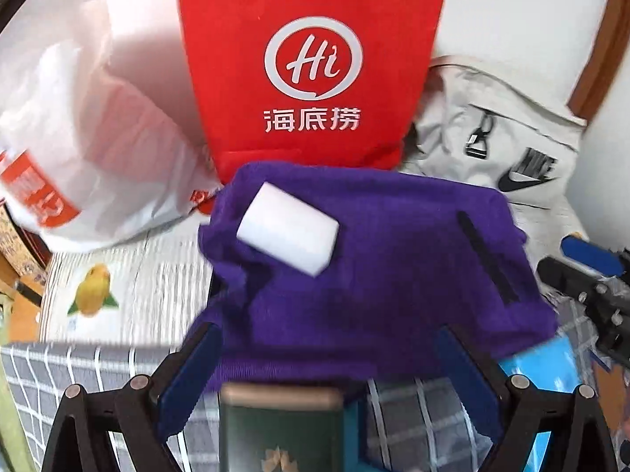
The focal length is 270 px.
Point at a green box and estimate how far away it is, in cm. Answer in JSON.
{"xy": [282, 450], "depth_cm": 12.9}
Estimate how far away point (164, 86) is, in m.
0.241
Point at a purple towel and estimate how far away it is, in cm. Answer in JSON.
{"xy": [379, 260], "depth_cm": 27.4}
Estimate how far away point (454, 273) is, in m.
0.274
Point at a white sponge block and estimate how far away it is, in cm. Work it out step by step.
Location: (288, 233)
Edge pixels: (248, 208), (332, 253)
Size in pixels = √((332 - 248)² + (253 - 208)²) = 95 px
True size ≈ 8.4 cm
Depth = focal length · true size / size in pixels = 270 · 8.4 / 95 = 23.9 cm
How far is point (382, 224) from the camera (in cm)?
29.8
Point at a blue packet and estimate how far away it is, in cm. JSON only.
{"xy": [542, 366], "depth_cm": 16.9}
